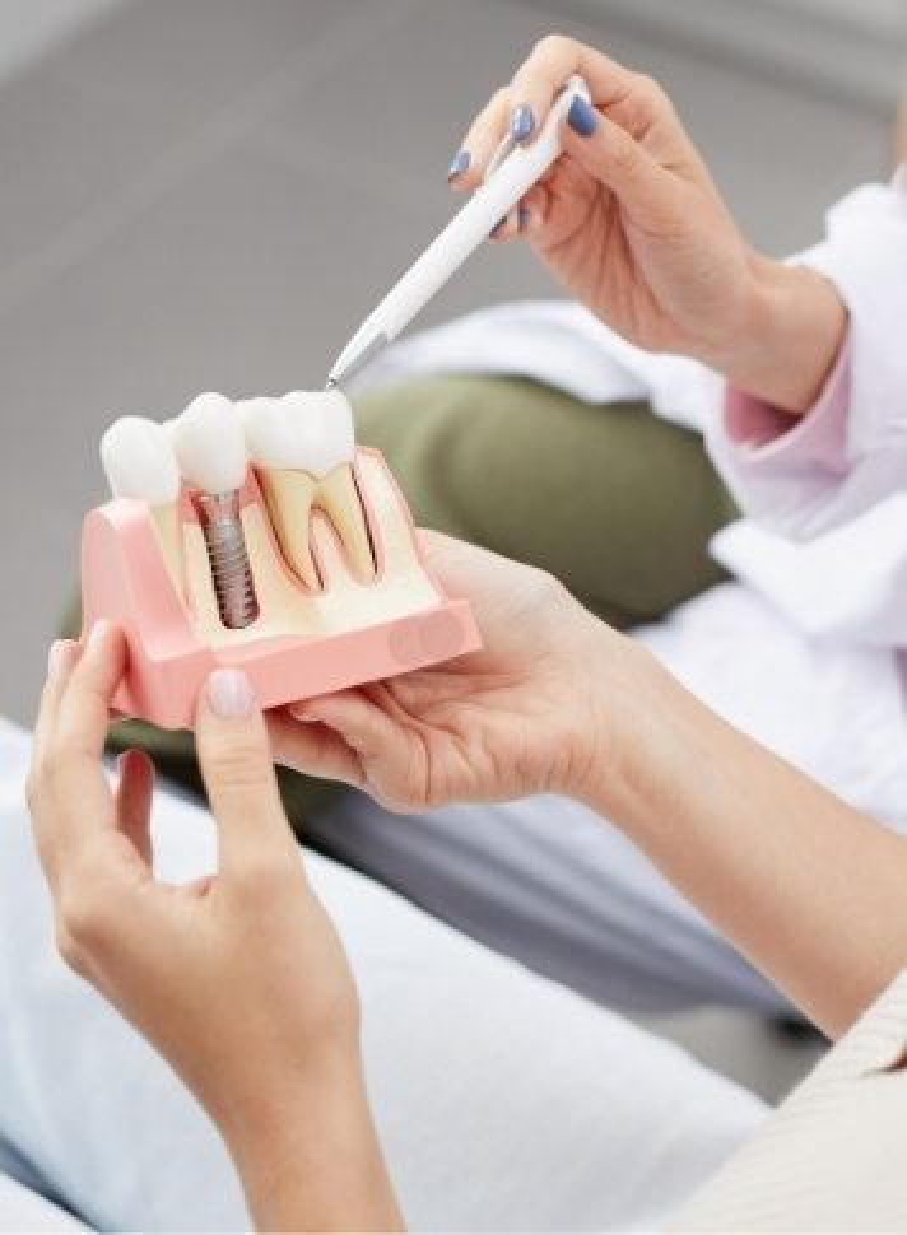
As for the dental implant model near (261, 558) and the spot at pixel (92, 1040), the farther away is the spot at pixel (92, 1040).
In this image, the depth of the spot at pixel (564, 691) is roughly 34.4 in.
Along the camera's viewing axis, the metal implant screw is 32.5 in out.
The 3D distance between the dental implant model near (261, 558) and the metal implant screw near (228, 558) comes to 0.5 in.
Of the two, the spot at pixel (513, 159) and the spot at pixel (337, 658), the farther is the spot at pixel (513, 159).
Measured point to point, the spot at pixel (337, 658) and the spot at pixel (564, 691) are 3.2 in apart.
